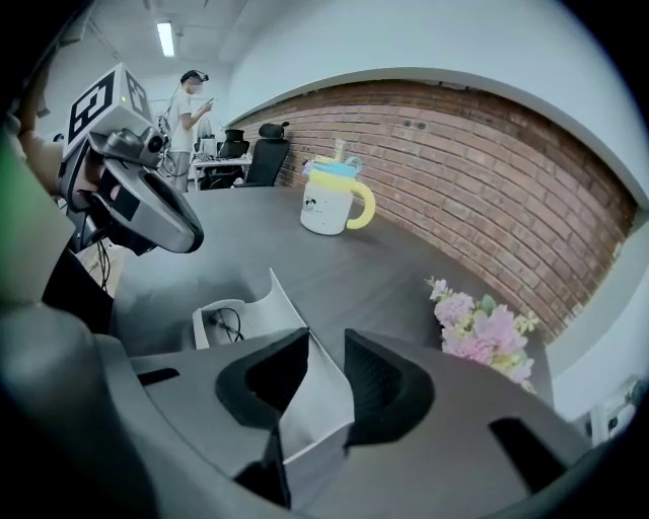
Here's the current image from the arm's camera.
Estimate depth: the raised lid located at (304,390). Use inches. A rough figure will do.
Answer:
I'd say 4 in.
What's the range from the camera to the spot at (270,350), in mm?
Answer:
Maybe 67 mm.
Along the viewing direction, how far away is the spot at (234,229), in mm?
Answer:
The spot at (234,229) sits about 301 mm away.
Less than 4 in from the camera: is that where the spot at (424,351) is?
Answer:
Yep
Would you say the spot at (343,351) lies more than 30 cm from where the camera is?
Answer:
Nope
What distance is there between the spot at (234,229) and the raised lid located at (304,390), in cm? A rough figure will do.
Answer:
Somewhere around 32 cm.
